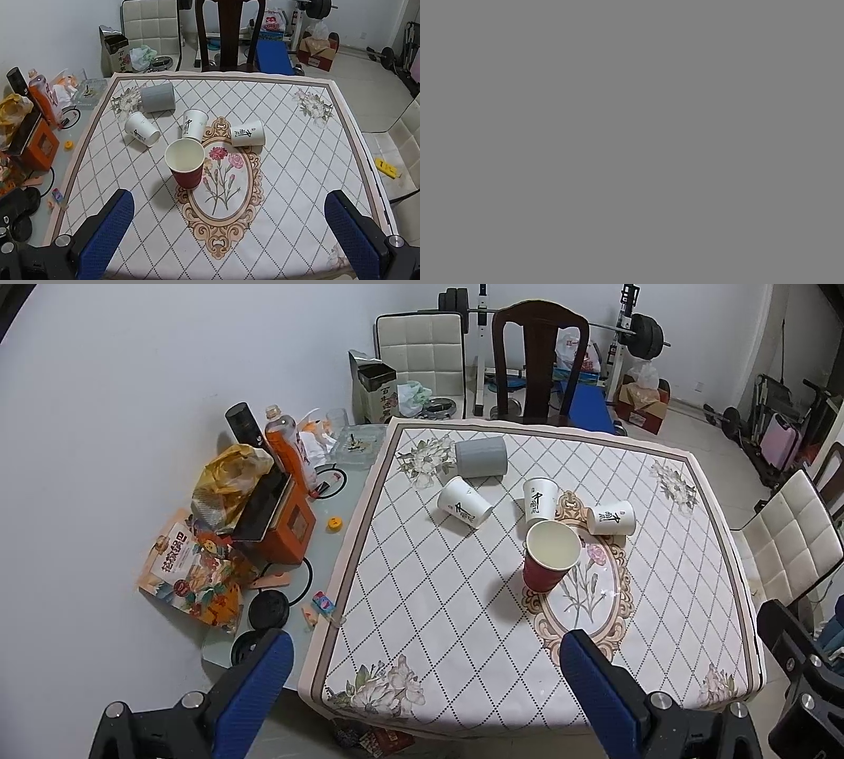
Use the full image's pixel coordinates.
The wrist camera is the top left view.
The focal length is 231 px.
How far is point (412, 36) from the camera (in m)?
2.133
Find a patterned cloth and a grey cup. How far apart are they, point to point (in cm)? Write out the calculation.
Patterned cloth: at (286, 207), depth ≈ 52.8 cm
Grey cup: at (158, 97), depth ≈ 67.8 cm
Gap in the image plane ≈ 45.8 cm
Depth gap = 67.8 - 52.8 = 15.0 cm
Straight-line distance = sqrt(gap in the image plane^2 + depth gap^2) = sqrt(45.8^2 + 15.0^2) = 48.2 cm
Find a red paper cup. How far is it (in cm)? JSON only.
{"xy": [186, 165], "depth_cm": 49.2}
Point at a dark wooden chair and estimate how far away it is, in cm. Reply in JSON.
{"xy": [228, 25], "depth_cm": 133.3}
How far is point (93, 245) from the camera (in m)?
0.072
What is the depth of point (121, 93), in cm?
78.8
